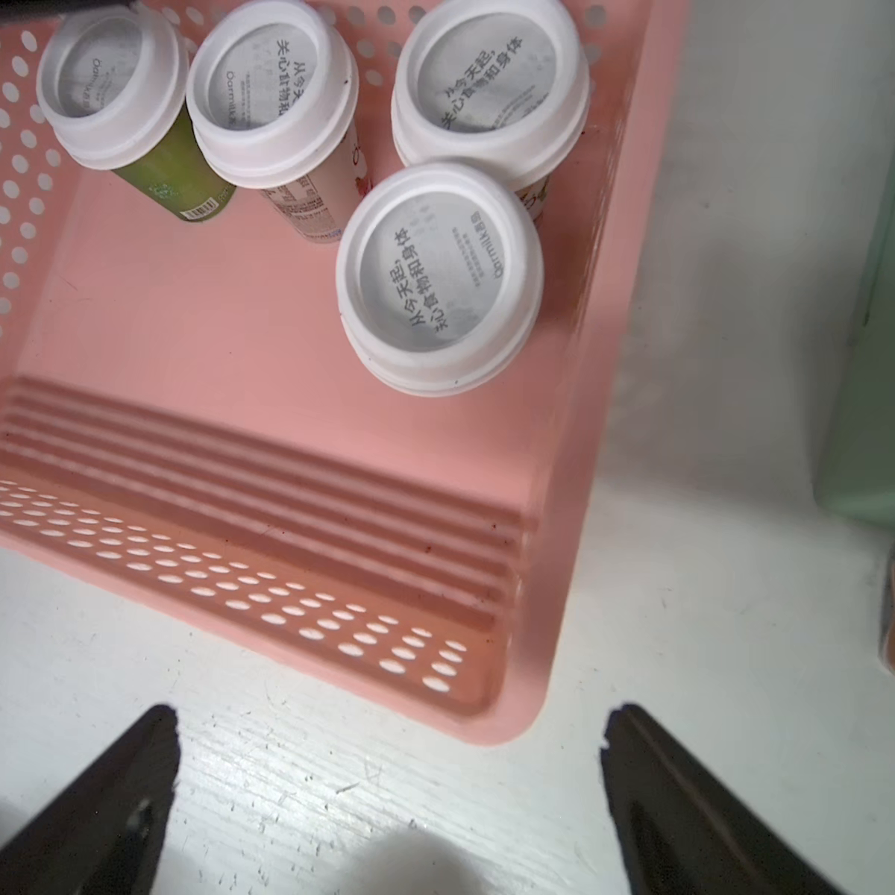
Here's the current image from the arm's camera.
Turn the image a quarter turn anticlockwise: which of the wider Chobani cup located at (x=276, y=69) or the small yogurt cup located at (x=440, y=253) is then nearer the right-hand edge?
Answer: the small yogurt cup
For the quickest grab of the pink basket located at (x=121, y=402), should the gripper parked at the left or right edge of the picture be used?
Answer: left
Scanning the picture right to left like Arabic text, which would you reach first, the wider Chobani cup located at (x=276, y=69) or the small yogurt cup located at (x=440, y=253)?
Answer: the small yogurt cup
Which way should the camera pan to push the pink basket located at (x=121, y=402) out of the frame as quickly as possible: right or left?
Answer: right
